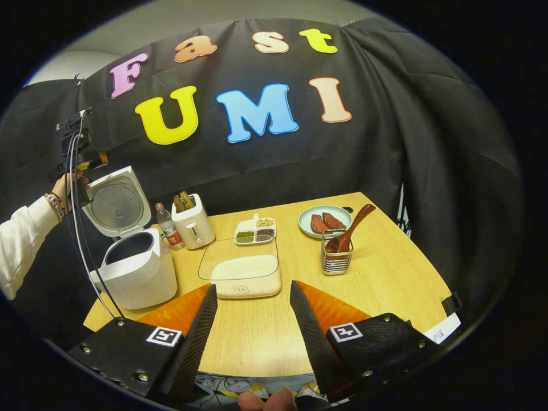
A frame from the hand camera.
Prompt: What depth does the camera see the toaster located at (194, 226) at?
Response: In this image, the depth of the toaster located at (194, 226) is roughly 59.4cm.

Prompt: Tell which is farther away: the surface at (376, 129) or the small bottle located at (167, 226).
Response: Of the surface at (376, 129) and the small bottle located at (167, 226), the one farther from the camera is the surface at (376, 129).

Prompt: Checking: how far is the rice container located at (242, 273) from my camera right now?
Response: The rice container located at (242, 273) sits 47.7cm from the camera.

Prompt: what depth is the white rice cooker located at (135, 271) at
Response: The distance between the lens and the white rice cooker located at (135, 271) is 30.9cm.

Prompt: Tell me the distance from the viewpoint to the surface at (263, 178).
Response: Relative to the camera, the surface at (263, 178) sits at a depth of 89.6cm.

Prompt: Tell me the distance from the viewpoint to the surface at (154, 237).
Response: The distance from the camera to the surface at (154, 237) is 47.1cm.

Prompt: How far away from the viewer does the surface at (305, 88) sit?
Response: By my estimate, the surface at (305, 88) is 71.5cm from the camera.

